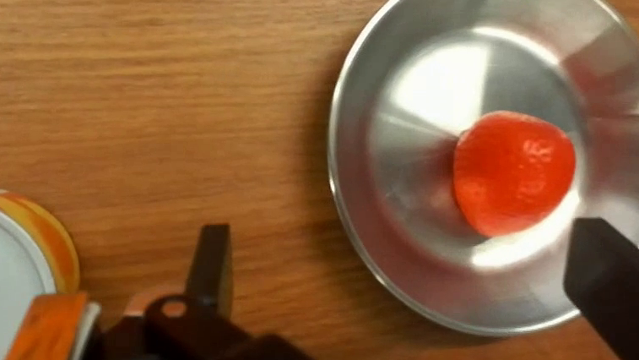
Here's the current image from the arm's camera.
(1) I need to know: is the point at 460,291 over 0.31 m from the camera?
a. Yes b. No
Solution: b. No
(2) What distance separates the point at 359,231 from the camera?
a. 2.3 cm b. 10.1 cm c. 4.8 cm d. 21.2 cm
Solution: d. 21.2 cm
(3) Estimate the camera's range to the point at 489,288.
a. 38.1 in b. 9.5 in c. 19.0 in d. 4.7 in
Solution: b. 9.5 in
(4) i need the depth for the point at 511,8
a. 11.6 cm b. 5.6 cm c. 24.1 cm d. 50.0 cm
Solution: c. 24.1 cm
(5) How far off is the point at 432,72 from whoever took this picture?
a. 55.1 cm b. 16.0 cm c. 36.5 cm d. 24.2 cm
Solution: d. 24.2 cm
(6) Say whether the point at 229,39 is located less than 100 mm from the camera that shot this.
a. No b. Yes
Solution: a. No
